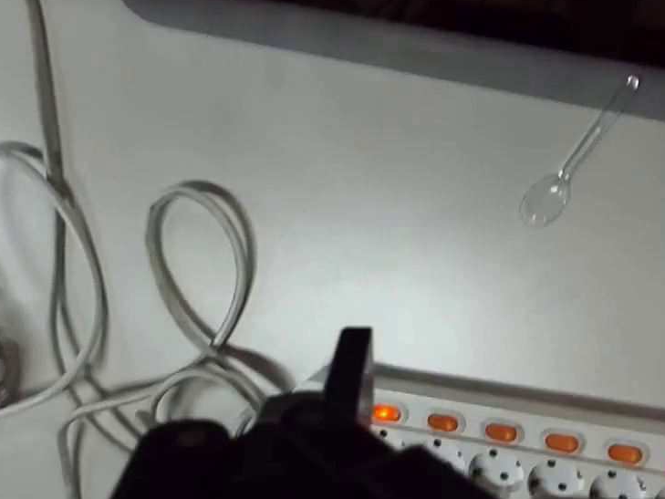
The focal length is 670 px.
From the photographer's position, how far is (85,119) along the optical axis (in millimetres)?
587

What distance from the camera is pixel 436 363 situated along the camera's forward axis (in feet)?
1.650

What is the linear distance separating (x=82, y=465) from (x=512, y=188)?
1.495ft

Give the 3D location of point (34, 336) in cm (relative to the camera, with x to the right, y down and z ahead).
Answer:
(-25.9, 7.7, 63.2)

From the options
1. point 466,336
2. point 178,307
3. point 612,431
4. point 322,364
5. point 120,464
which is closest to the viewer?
point 612,431

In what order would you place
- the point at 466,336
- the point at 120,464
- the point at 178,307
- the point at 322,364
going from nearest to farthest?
the point at 466,336, the point at 322,364, the point at 178,307, the point at 120,464

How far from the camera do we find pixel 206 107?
1.797 ft

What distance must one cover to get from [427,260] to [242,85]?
196mm

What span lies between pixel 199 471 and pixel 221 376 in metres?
0.448

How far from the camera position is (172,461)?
0.343ft

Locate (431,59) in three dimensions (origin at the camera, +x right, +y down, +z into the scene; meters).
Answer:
(0.071, -0.136, 0.480)

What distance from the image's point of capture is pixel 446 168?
48.4 centimetres

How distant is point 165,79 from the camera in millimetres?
557

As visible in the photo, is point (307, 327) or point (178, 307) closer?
point (307, 327)

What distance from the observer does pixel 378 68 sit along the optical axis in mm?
495

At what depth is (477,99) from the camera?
1.545ft

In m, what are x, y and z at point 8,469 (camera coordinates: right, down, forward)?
(-0.296, 0.205, 0.663)

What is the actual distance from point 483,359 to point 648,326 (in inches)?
4.78

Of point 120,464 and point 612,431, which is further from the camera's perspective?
point 120,464

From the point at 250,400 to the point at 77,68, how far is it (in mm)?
301

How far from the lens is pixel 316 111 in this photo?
51.5cm

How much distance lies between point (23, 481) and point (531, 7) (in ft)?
3.322

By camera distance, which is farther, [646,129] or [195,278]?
[195,278]
